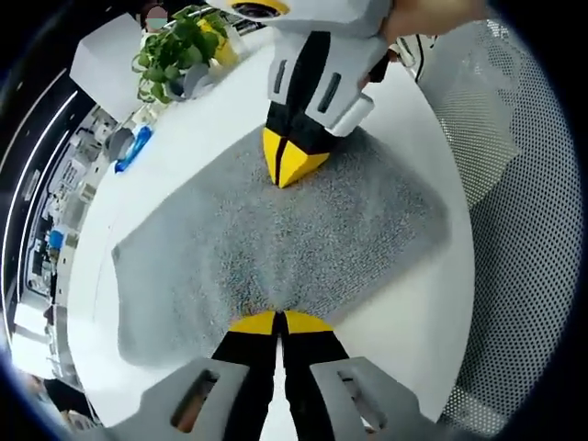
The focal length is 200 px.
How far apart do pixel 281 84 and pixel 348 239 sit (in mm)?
116

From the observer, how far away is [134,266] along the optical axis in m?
0.198

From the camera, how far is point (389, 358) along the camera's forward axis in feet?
0.286

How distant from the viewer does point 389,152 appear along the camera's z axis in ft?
0.475

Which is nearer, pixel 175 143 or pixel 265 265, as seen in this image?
pixel 265 265

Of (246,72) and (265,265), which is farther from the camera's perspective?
(246,72)

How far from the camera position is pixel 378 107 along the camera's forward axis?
17.1 centimetres

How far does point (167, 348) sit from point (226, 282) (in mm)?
104

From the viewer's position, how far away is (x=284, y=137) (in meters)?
0.131

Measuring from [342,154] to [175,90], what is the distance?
58.7 centimetres

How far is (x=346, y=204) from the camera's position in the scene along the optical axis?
134mm

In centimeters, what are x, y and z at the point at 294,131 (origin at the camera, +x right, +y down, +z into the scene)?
(0.5, -6.1, 11.9)

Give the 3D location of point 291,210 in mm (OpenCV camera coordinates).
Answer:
(4, -9, 147)

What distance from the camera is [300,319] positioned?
9.3 cm

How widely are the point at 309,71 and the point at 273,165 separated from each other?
79 mm

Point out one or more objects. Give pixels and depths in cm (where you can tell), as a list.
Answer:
- grey terry towel (276,234): 14.3 cm
- white table (404,331): 9.1 cm
- potted plant (175,50)

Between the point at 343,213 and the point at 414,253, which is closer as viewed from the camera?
the point at 414,253

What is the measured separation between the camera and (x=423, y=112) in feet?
0.491
